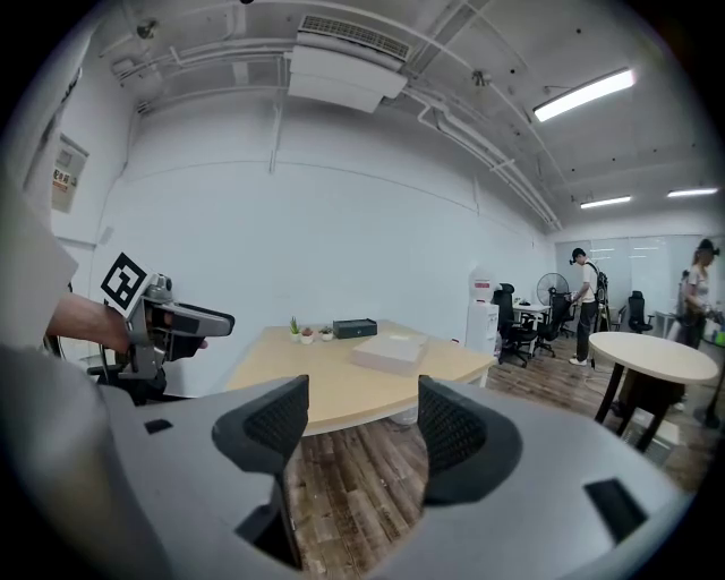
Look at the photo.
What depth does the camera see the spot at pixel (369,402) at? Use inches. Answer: 15.2 in.
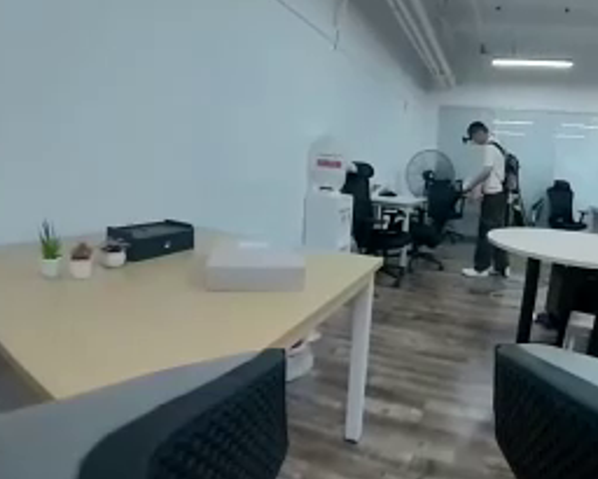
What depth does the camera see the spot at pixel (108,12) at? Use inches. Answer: 45.3 in.
